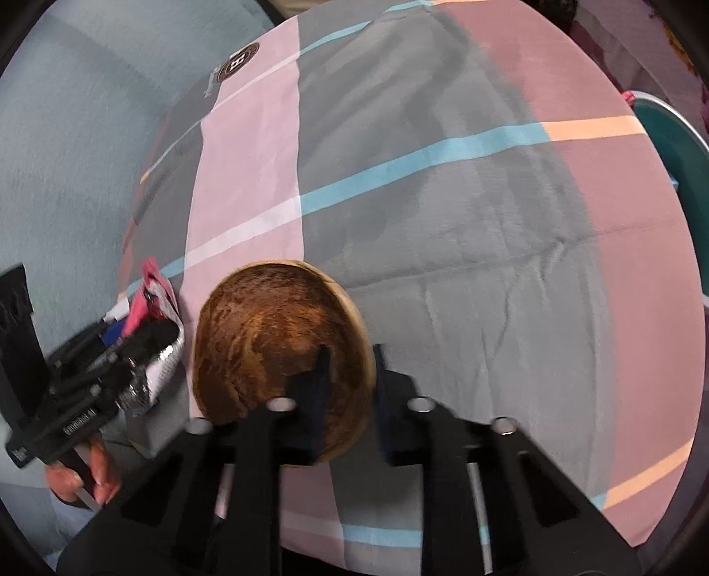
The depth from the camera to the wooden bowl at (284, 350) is 14 centimetres.
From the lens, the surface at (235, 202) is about 20 centimetres away.
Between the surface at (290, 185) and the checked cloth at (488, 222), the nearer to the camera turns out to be the checked cloth at (488, 222).
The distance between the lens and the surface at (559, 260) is 10 centimetres.
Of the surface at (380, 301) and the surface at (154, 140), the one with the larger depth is the surface at (154, 140).
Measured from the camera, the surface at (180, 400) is 19 centimetres away.
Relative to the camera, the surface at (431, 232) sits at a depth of 13 centimetres.
